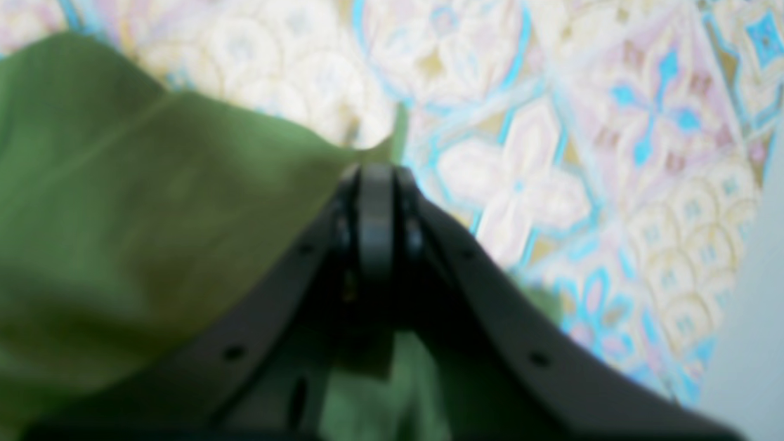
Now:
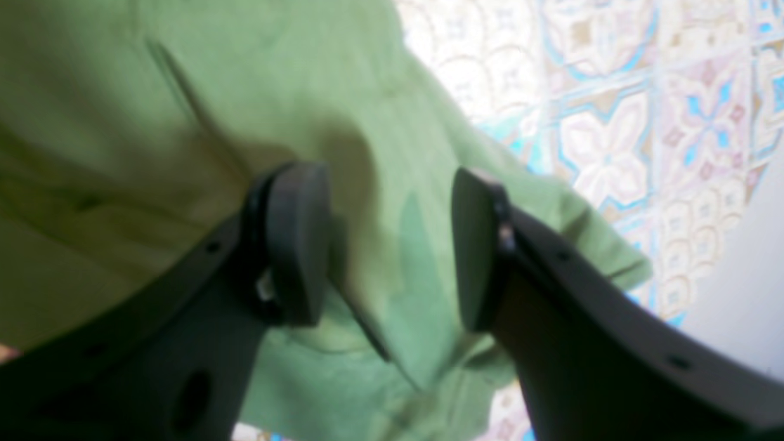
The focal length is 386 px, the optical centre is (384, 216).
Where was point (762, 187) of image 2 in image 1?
[775, 159]
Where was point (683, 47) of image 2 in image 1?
[581, 39]
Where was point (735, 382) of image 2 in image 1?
on the gripper
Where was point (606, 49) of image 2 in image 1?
[470, 73]
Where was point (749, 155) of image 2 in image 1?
[741, 125]
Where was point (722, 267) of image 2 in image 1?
[754, 270]
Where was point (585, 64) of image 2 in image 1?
[448, 98]
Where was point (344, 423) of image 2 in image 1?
out of view
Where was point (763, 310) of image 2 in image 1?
out of view
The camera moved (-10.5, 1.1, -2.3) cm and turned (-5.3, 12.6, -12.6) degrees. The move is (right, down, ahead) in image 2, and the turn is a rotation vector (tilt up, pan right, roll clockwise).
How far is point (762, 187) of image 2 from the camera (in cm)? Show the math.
Match in image 1: (775, 159)
Lens distortion: small
Corrected for the turn = (775, 159) rotated by (5.3, -12.6, 12.6) degrees = (641, 200)
Parallax in x = 641 - 762 = -121 px
Pixels from centre = 641 - 384 = 257 px
Depth = (focal length · move right - pixels from centre · move ahead) / parallax = (386 · (-10.5) - 257 · (-2.3)) / (-121) = (-4053 - (-591.1)) / (-121) = -3461.9 / (-121) = 28.6 cm
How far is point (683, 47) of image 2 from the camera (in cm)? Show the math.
Match in image 1: (581, 39)
Lens distortion: small
Corrected for the turn = (581, 39) rotated by (5.3, -12.6, 12.6) degrees = (524, 50)
Parallax in x = 524 - 683 = -159 px
Pixels from centre = 524 - 384 = 140 px
Depth = (focal length · move right - pixels from centre · move ahead) / parallax = (386 · (-10.5) - 140 · (-2.3)) / (-159) = (-4053 - (-322)) / (-159) = -3731 / (-159) = 23.5 cm
